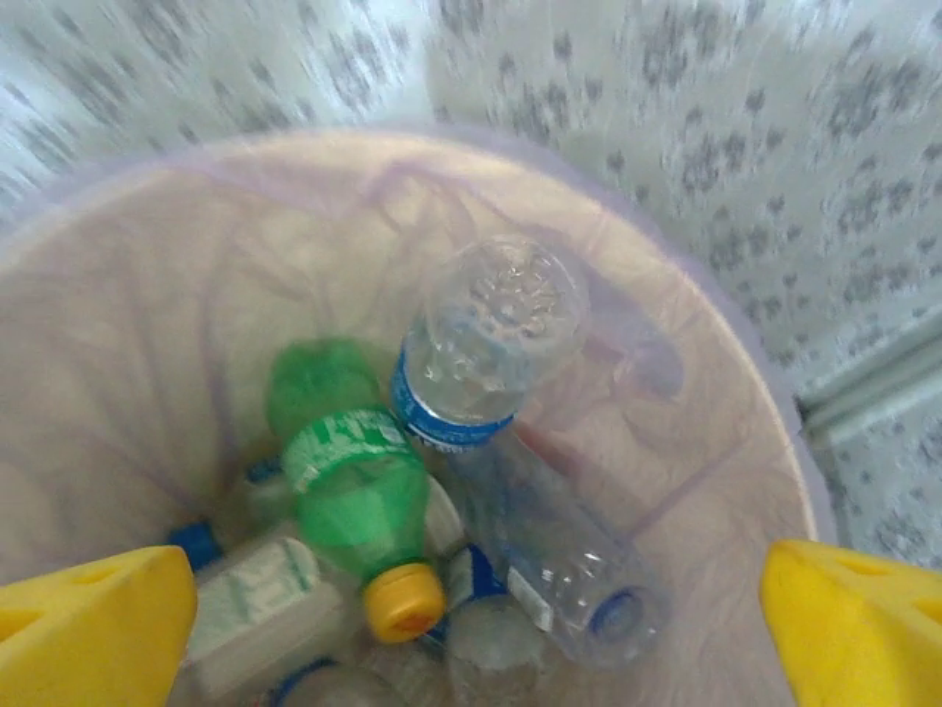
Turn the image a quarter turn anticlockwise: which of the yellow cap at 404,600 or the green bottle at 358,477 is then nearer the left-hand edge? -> The green bottle.
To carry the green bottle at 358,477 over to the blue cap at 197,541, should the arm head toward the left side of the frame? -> Yes.
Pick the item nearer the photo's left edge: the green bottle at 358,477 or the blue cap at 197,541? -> The blue cap.
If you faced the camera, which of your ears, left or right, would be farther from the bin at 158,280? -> Left.
